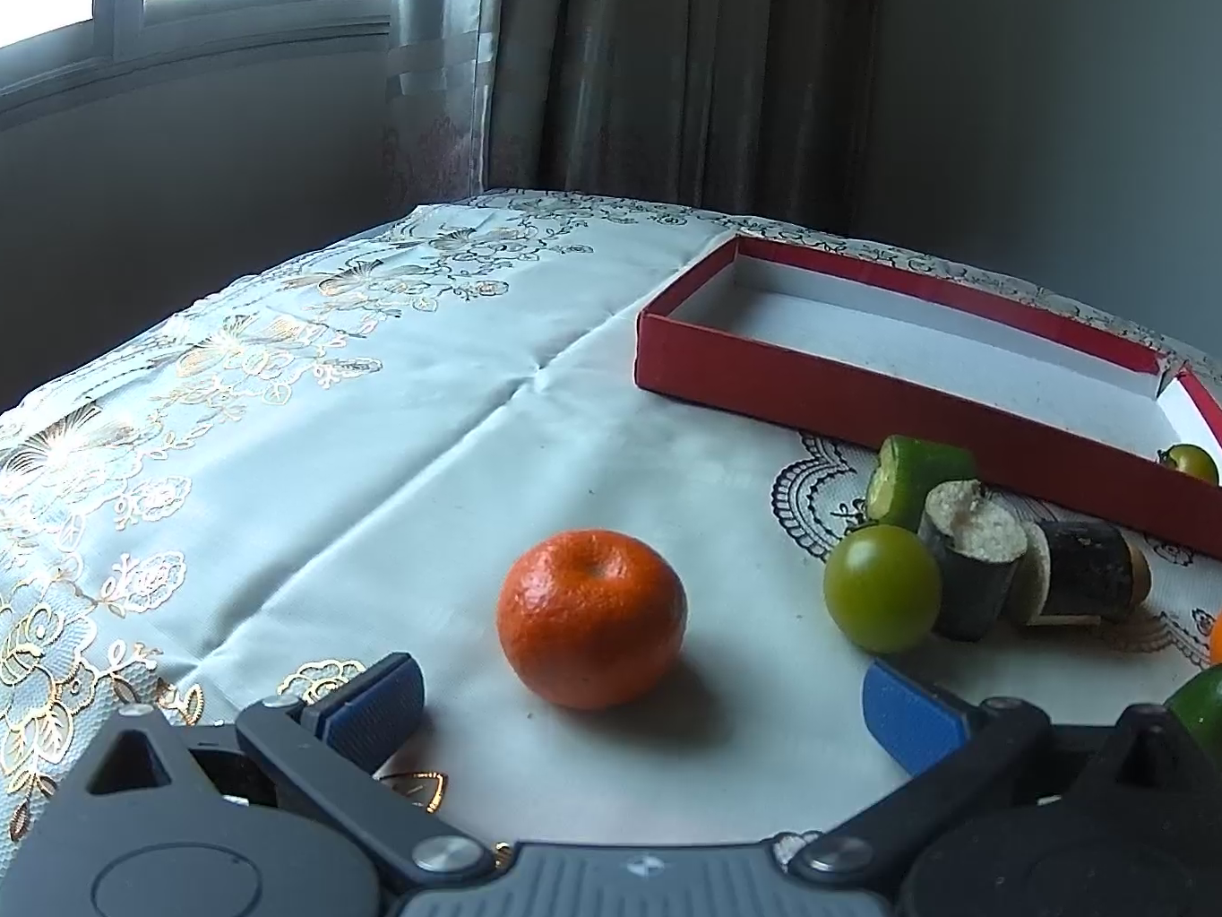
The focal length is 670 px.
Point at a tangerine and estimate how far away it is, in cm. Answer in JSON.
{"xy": [590, 618], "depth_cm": 14.3}
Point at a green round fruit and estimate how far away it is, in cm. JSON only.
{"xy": [879, 576], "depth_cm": 16.4}
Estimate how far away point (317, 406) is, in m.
0.263
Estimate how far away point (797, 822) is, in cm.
13.2
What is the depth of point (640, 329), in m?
0.270
